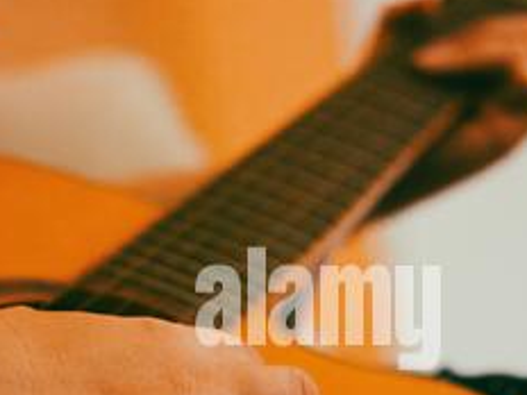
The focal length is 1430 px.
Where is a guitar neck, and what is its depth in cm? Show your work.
Position in the image: (280, 196)
Edges: (53, 305), (444, 91)
Apparent size = sqrt((444 - 53)^2 + (305 - 91)^2) = 446 px
Physical size ≈ 28.4 cm
Distance from the camera = focal length * physical size / apparent size = 1430 * 28.4 / 446 = 91.1 cm
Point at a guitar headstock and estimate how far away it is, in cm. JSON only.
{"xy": [507, 3], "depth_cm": 115.5}
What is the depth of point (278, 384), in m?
0.724
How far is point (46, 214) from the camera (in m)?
0.877
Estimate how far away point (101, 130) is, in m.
1.247
